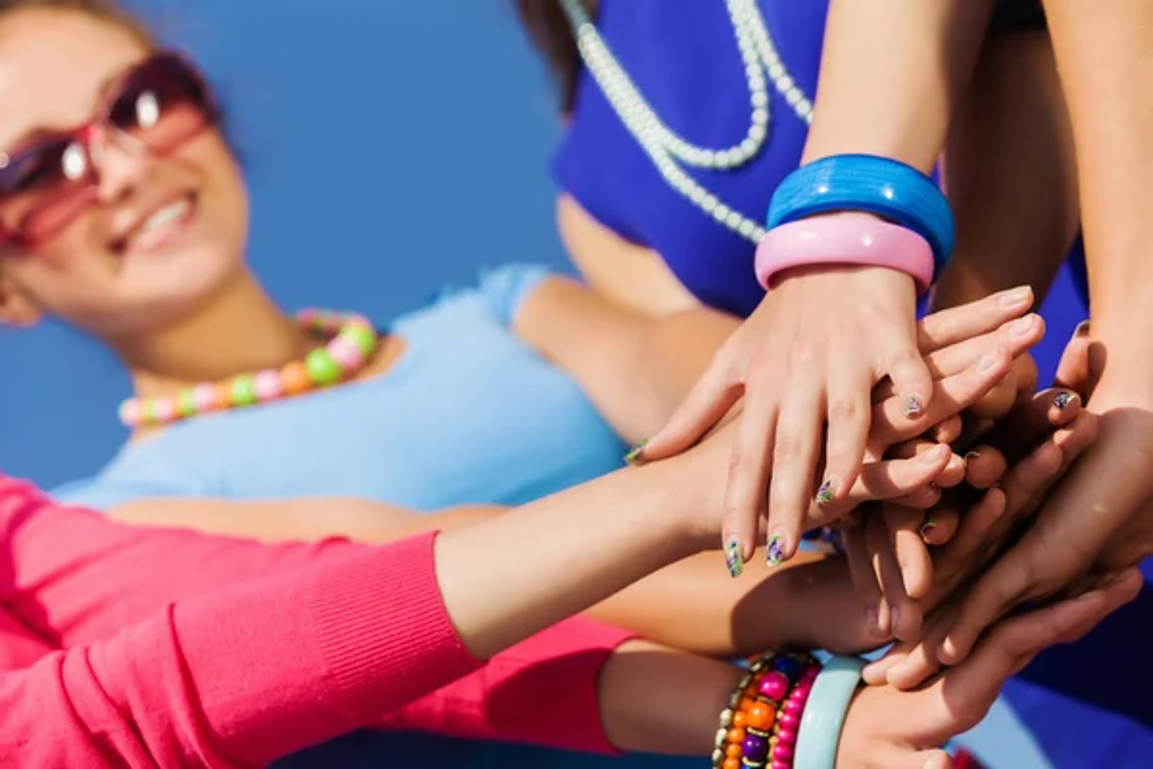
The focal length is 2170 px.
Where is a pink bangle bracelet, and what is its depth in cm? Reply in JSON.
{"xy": [844, 247], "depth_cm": 89.6}
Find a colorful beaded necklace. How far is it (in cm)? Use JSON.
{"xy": [269, 381], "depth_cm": 129.7}
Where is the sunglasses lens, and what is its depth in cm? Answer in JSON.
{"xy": [162, 104], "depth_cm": 125.8}
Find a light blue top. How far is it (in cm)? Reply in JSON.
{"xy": [394, 423], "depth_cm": 124.4}
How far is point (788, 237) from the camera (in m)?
0.908
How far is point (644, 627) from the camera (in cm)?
104.2
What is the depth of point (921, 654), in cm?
91.5
